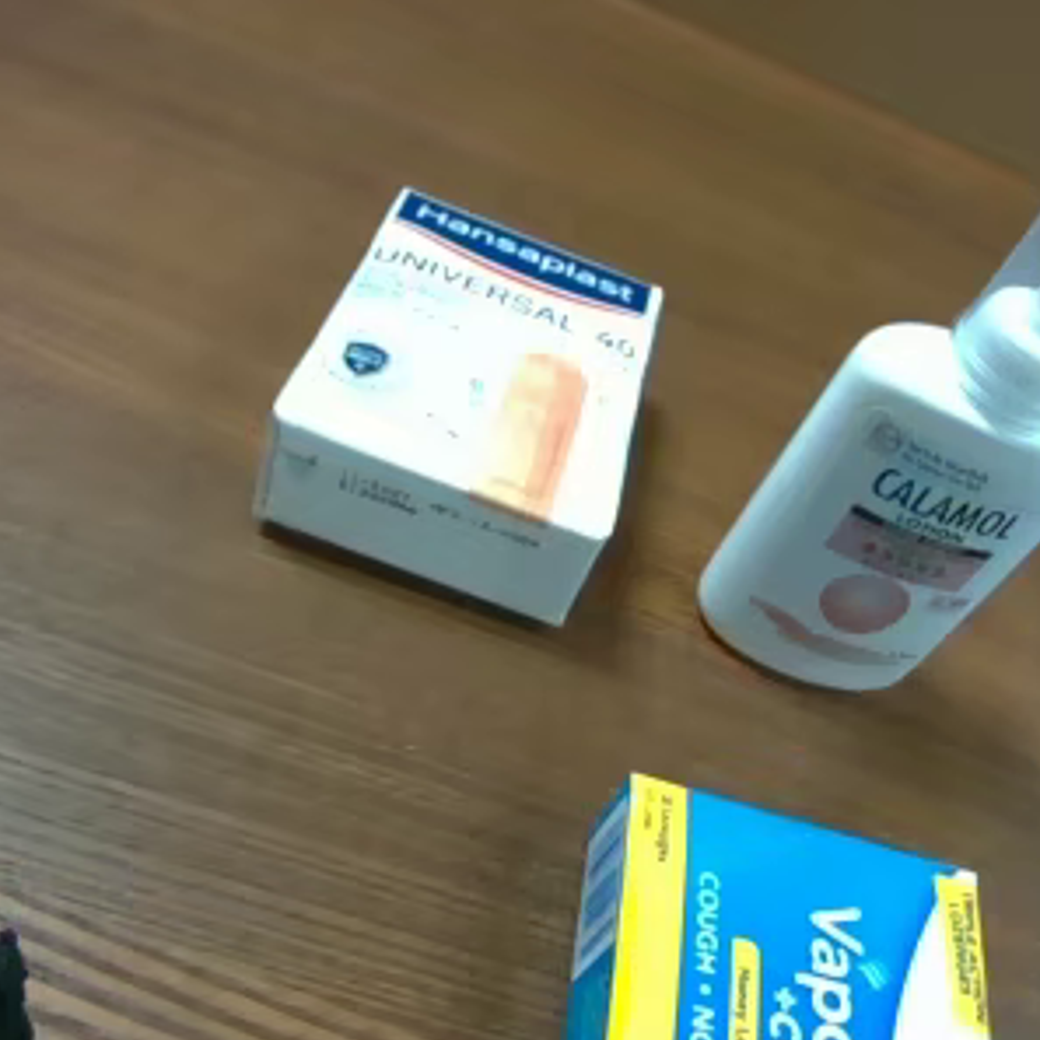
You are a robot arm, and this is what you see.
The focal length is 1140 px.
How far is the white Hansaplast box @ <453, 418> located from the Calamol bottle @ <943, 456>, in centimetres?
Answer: Around 10.9 centimetres, point to point.
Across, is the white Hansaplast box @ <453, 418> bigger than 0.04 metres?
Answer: Yes
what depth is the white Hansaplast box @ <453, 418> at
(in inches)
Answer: 10.4 inches, roughly.
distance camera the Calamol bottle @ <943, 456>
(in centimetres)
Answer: It's 23.9 centimetres away.
